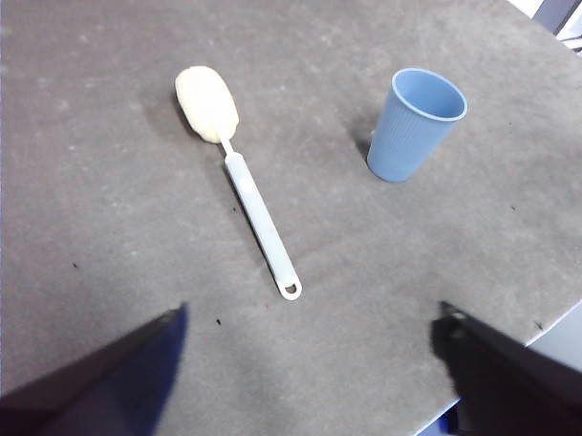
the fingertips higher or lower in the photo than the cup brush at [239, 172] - Lower.
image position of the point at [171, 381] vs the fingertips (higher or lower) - Lower.
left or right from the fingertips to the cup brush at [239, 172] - Left.
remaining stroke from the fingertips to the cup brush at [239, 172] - 0.305 m.
